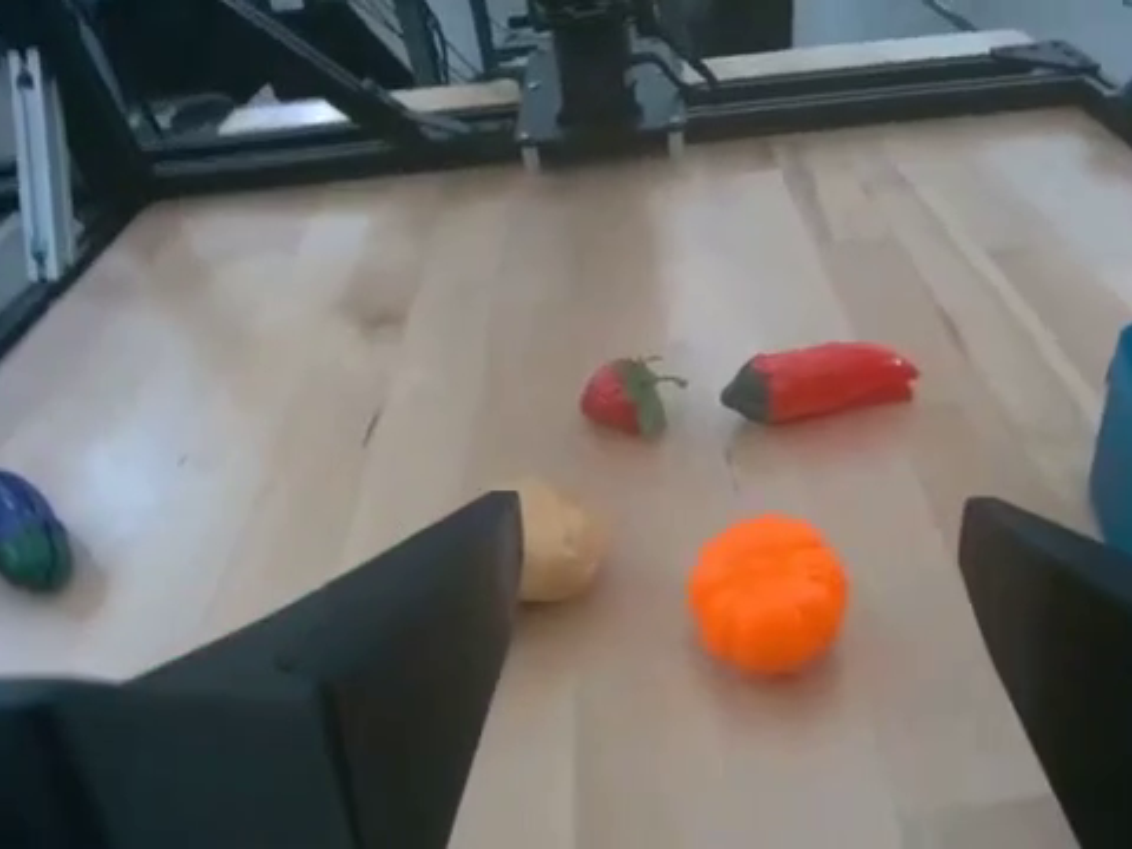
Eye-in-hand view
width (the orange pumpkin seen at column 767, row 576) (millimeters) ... 49
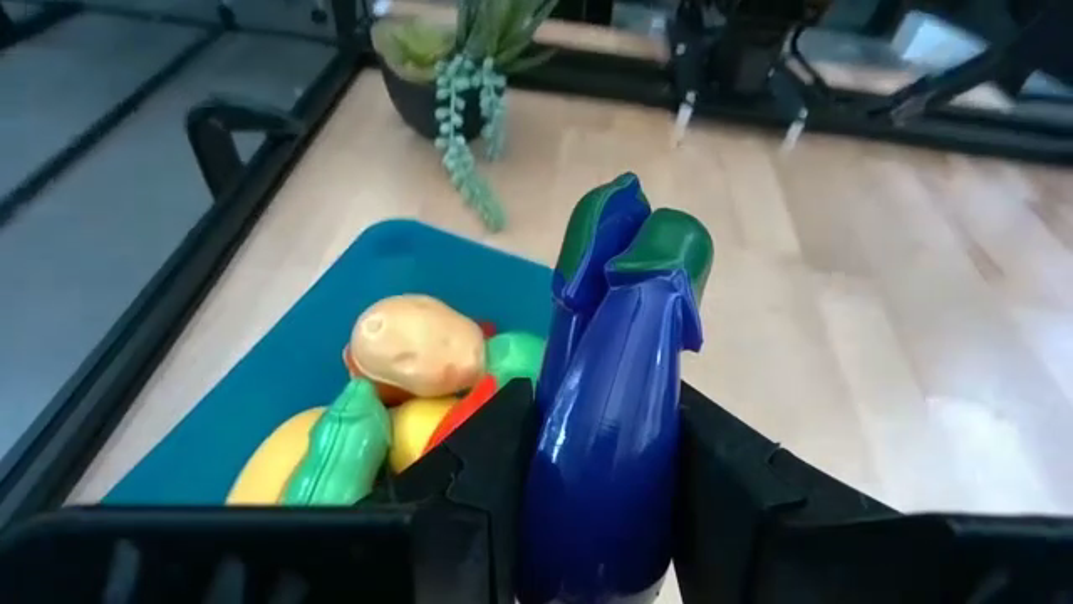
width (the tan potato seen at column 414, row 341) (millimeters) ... 39
